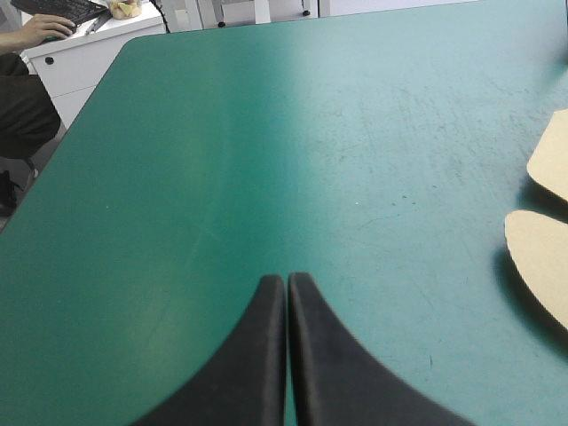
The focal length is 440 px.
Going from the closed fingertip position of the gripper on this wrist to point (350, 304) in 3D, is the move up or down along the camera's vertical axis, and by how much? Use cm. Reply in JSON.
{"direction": "down", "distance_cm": 4.7}

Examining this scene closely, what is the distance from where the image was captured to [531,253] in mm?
316

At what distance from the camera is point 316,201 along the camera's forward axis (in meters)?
0.38

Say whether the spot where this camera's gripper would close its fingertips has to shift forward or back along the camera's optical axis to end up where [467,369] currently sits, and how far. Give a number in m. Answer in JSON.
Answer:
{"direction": "forward", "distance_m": 0.143}

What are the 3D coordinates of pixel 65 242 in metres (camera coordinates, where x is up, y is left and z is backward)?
(-0.044, 0.182, -0.374)

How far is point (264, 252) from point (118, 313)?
0.373 feet

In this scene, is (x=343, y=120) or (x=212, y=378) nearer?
(x=212, y=378)

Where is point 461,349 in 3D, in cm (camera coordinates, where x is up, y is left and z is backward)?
(-9.7, -11.1, -27.2)

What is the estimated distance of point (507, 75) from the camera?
1.629 ft

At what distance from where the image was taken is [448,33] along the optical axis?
0.59 m

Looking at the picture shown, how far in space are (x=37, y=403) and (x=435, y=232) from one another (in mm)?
296

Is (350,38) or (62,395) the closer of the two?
(62,395)

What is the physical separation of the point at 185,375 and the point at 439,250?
199mm

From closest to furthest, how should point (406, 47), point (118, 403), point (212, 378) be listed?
1. point (212, 378)
2. point (118, 403)
3. point (406, 47)

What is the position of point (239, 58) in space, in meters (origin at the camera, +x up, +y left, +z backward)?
(0.182, 0.056, -0.600)

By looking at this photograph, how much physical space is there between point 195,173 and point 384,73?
0.867 feet

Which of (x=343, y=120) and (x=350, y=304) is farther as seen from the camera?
(x=343, y=120)

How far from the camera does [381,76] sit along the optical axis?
52.4cm

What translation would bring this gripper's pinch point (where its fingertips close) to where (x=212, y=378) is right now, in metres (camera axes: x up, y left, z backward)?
(0.001, 0.013, 0.049)

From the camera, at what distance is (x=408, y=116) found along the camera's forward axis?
45.9 centimetres

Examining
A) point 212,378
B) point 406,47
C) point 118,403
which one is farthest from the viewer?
point 406,47

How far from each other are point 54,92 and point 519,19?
1.20 metres

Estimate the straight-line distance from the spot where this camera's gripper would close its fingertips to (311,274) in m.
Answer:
0.21

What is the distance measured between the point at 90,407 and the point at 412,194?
0.28 metres

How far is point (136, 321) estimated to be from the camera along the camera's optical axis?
0.31 meters

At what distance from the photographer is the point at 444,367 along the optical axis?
26.5 centimetres

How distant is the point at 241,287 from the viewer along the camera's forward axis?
1.057ft
